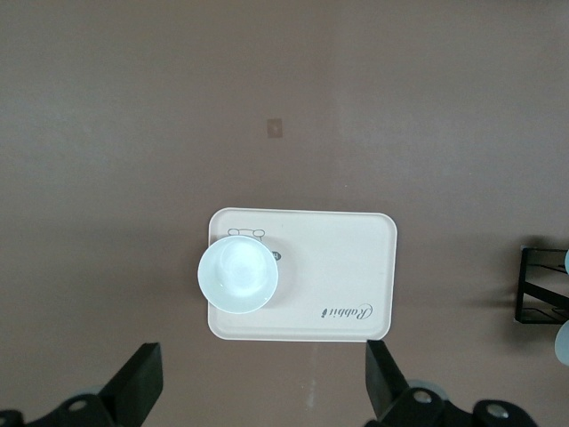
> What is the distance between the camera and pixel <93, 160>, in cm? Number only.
54.3
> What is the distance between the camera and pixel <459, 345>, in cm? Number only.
59.7
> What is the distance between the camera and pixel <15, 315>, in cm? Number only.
56.5
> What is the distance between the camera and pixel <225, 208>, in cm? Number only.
55.6
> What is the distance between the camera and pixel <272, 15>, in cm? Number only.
53.0
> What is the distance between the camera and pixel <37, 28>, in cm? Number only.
52.1
